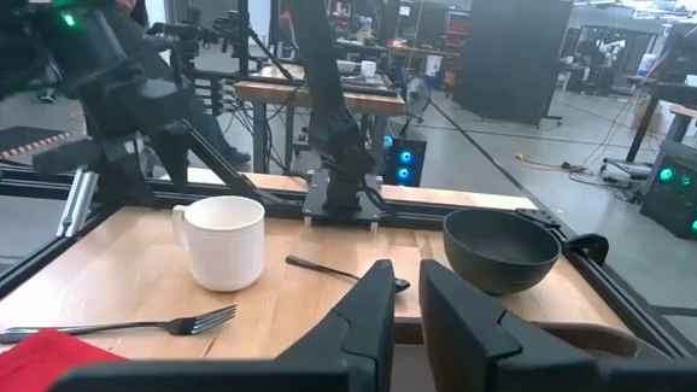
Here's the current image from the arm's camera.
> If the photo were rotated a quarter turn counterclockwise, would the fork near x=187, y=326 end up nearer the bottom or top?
Bottom.
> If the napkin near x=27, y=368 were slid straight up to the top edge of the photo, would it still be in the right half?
No.
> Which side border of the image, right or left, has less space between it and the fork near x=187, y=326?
Left.
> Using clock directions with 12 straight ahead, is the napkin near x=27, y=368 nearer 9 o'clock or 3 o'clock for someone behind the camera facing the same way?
9 o'clock.
